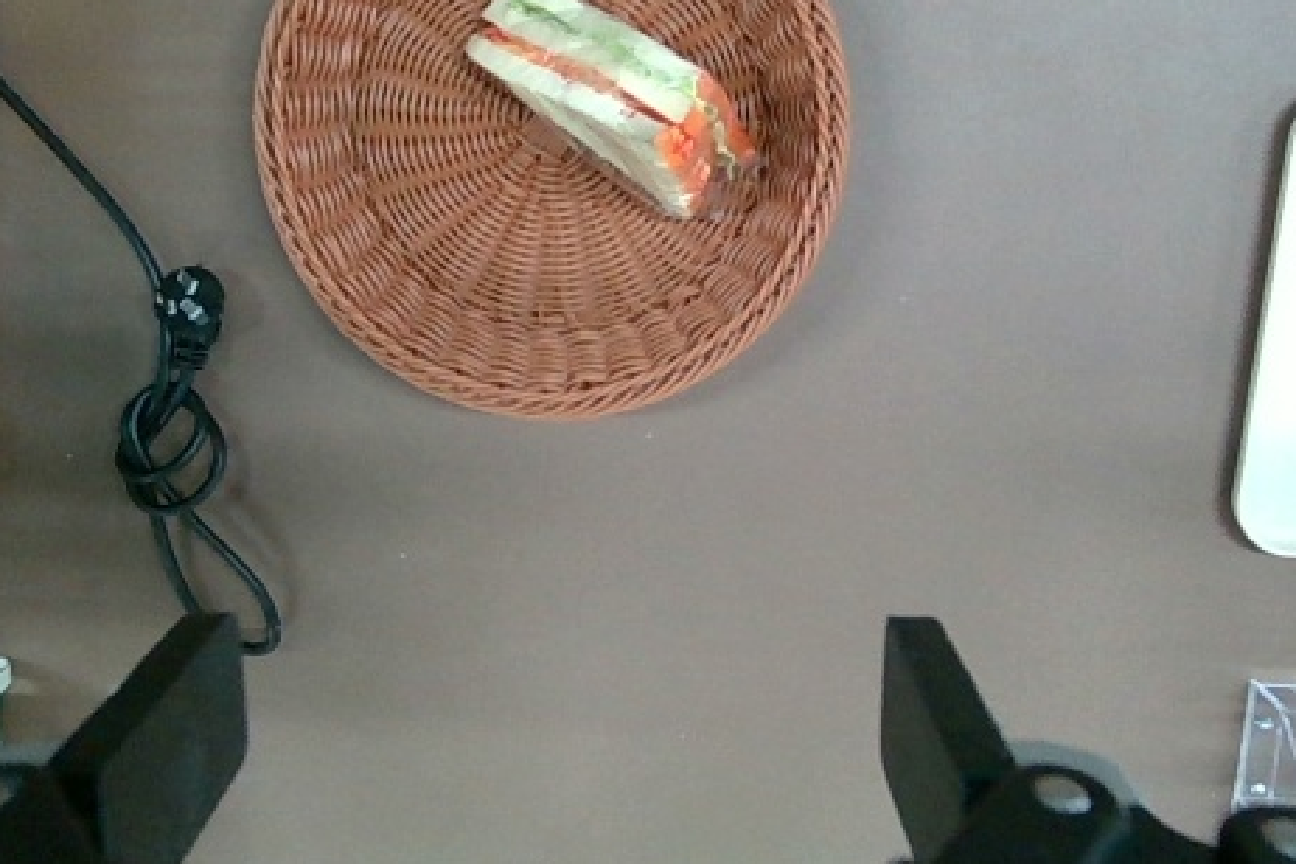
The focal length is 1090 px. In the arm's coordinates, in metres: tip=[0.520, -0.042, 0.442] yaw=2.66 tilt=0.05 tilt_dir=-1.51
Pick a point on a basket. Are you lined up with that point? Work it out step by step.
Basket: at (467, 248)
Spot straight below the gripper: (647, 285)
Error right in the image ≈ -0.097 m
Error up in the image ≈ 0.020 m
Image right, in the arm's axes = (cos(yaw), sin(yaw)) = (cos(2.66), sin(2.66)) = (-0.886, 0.463)
Image up, in the arm's axes = (-sin(yaw), cos(yaw)) = (-0.463, -0.886)
Move = error right * image right + error up * image up = -0.097 * (-0.886, 0.463) + 0.020 * (-0.463, -0.886) = (0.077, -0.063) m
Goal = tip + move = (0.520, -0.042) + (0.077, -0.063) = (0.597, -0.105) m
Distance to move = sqrt(0.077^2 + (-0.063)^2) = 0.099 m
Lined up (within 0.02 m)? 0.099 >= 0.02, so no
